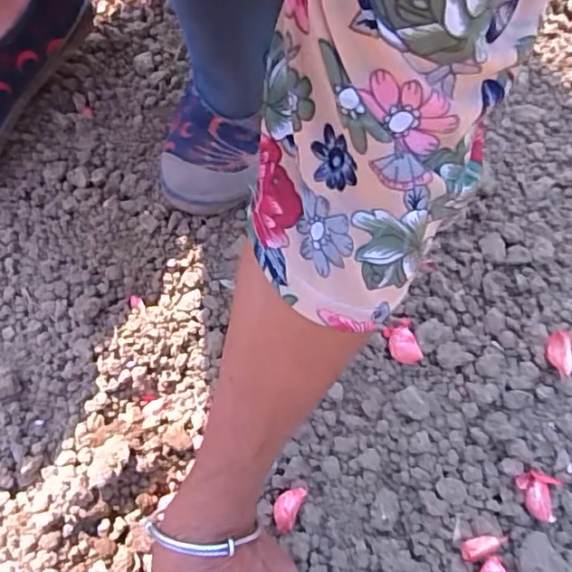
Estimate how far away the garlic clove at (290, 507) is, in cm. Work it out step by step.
Edge pixels: (300, 486), (280, 533)
Physical size ≈ 3.5 cm
Size in the image = √((300 − 280)² + (533 − 486)²) = 51 px
Focal length ≈ 580 px
Distance = focal length × physical size ÷ size in the image = 580 × 3.5 ÷ 51 = 39.8 cm
